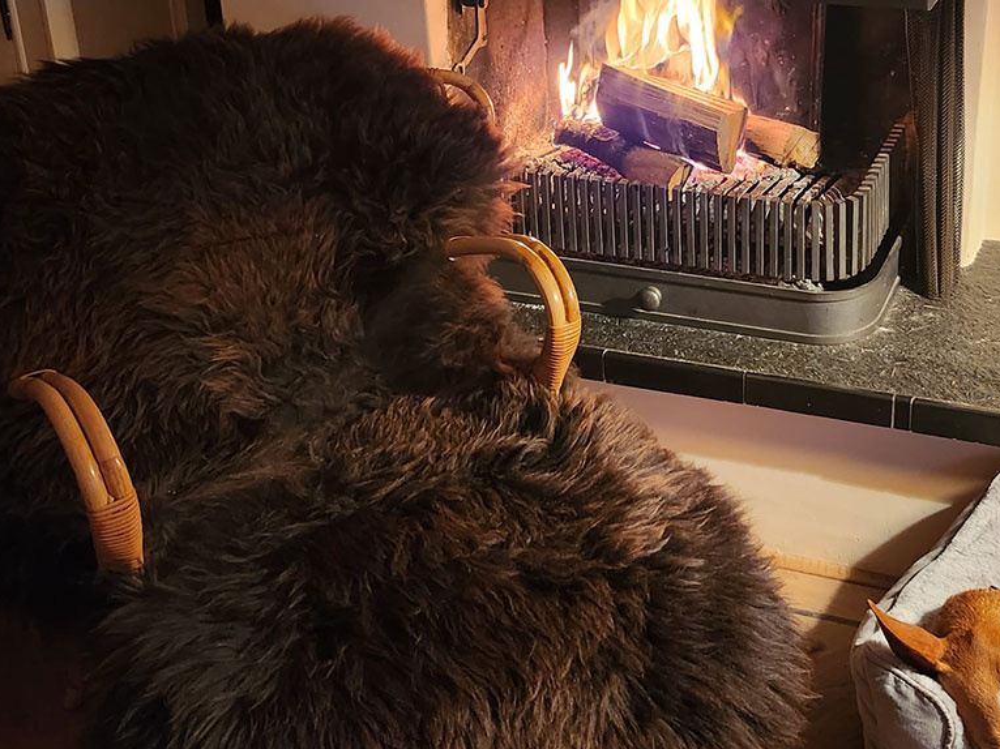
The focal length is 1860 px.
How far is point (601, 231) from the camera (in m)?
2.70
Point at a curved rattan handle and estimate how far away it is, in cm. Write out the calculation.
Position in the image: (90, 467)
Edge pixels: (46, 371), (137, 569)
Size in the image = √((137 - 46)² + (569 - 371)²) = 218 px
Real size ≈ 23.2 cm
Depth = focal length × real size / size in the image = 1860 × 23.2 / 218 = 197.9 cm
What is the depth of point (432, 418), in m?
2.25
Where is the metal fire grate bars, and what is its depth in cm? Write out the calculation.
Position in the image: (714, 218)
Edge pixels: (518, 213), (887, 223)
Size in the image = √((887 - 518)² + (223 - 213)²) = 369 px
Real size ≈ 51.9 cm
Depth = focal length × real size / size in the image = 1860 × 51.9 / 369 = 261.6 cm
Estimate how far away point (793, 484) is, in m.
2.70
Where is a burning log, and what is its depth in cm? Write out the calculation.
Position in the image: (671, 116)
Edge pixels: (598, 88), (738, 142)
Size in the image = √((738 - 598)² + (142 - 88)²) = 150 px
Real size ≈ 21.5 cm
Depth = focal length × real size / size in the image = 1860 × 21.5 / 150 = 266.6 cm
